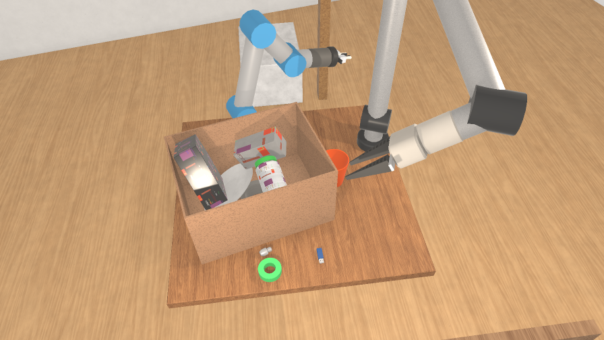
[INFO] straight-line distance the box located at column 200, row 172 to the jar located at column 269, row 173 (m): 0.2
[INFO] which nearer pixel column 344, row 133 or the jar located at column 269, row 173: jar located at column 269, row 173
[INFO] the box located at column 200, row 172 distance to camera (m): 1.1
